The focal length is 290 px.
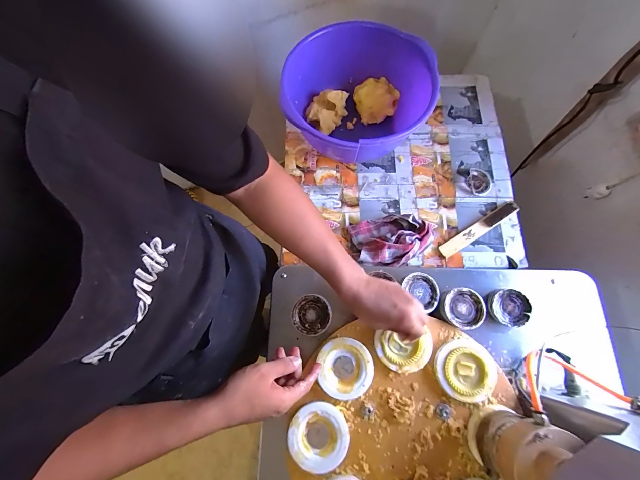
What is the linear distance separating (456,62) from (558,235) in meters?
1.028

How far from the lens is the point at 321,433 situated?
0.477 metres

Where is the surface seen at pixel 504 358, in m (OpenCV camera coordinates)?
(0.361, 0.233, 0.562)

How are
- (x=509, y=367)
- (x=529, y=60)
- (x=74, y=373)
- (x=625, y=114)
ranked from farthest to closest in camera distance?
(x=529, y=60)
(x=625, y=114)
(x=509, y=367)
(x=74, y=373)

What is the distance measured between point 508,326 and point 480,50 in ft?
4.240

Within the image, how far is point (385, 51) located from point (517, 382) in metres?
0.791

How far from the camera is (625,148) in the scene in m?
0.703

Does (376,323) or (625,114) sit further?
(625,114)

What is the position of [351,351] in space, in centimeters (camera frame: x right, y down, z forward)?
(5.6, 20.0, 51.3)

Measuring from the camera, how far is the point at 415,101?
798 mm

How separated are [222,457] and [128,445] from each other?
111.6 cm

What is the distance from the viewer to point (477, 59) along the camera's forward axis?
1.326 metres

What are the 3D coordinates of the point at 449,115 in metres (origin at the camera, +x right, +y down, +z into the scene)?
(0.359, -0.346, 0.796)

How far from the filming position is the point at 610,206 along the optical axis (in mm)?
711

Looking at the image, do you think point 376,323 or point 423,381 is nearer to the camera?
point 376,323

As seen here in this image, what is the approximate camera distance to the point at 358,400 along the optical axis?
1.649 ft

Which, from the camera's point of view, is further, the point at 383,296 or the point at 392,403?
the point at 392,403

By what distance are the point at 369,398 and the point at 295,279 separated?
0.876ft

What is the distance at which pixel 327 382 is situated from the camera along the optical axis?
49.7 cm

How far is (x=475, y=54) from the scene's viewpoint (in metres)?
1.311

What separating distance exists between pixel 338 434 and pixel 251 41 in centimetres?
101.1

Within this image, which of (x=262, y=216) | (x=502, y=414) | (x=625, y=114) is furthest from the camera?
(x=625, y=114)

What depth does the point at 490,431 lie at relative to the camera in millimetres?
441
